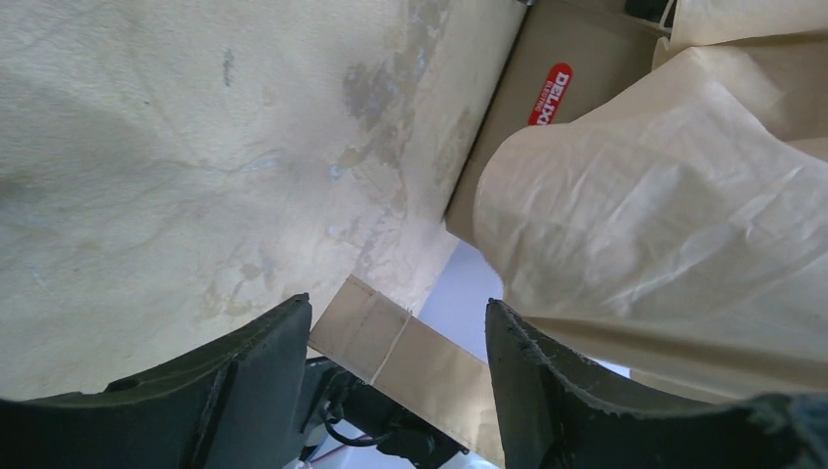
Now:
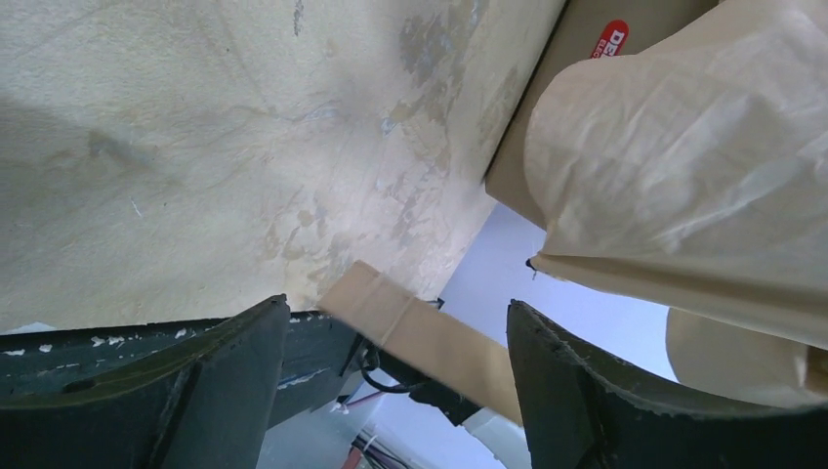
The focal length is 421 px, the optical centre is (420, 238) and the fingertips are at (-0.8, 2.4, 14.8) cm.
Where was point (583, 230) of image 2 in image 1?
[536, 294]
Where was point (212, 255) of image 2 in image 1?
[139, 320]
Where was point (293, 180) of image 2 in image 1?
[233, 233]
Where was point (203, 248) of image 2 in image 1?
[128, 313]
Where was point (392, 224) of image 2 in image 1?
[348, 269]
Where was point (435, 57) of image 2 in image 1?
[383, 102]
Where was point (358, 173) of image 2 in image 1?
[308, 221]
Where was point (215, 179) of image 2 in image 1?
[139, 238]
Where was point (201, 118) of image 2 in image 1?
[118, 175]
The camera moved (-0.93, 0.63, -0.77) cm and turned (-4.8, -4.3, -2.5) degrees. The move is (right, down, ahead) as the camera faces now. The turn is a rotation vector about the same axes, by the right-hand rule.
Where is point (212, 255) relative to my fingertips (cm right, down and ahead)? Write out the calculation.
Same point in image 1: (139, 320)
Lens distortion: small
Without the rotation = (139, 320) rotated by (4.8, 4.3, 2.5) degrees = (183, 270)
Parallax in x = 183 - 212 = -29 px
Pixels from centre = 183 - 420 = -237 px
Depth = (focal length × move right - pixels from centre × move ahead) / parallax = (421 × (-0.93) - (-237) × (-0.77)) / (-29) = (-391.53 - 182.49) / (-29) = -574.02 / (-29) = 19.8 cm
Right of the camera = (x - centre x) × depth / focal length = (212 - 420) × 19.8 / 421 = -9.8 cm
Down from the camera = (y - centre y) × depth / focal length = (255 - 238) × 19.8 / 421 = 0.8 cm
Offset = (right, down, depth) - fingertips = (-9.8, 0.8, 19.8) - (-0.8, 2.4, 14.8) = (-9.0, -1.6, 5.0) cm
If I closed now, would that point be between the fingertips? no
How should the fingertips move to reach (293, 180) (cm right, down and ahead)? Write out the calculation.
Same point in image 1: (233, 233)
Lens distortion: small
Without the rotation = (233, 233) rotated by (4.8, 4.3, 2.5) degrees = (270, 191)
Parallax in x = 270 - 293 = -23 px
Pixels from centre = 270 - 420 = -150 px
Depth = (focal length × move right - pixels from centre × move ahead) / parallax = (421 × (-0.93) - (-150) × (-0.77)) / (-23) = (-391.53 - 115.5) / (-23) = -507.03 / (-23) = 22.0 cm
Right of the camera = (x - centre x) × depth / focal length = (293 - 420) × 22.0 / 421 = -6.6 cm
Down from the camera = (y - centre y) × depth / focal length = (180 - 238) × 22.0 / 421 = -3.0 cm
Offset = (right, down, depth) - fingertips = (-6.6, -3.0, 22.0) - (-0.8, 2.4, 14.8) = (-5.8, -5.4, 7.2) cm
If I closed now, would that point be between the fingertips? no
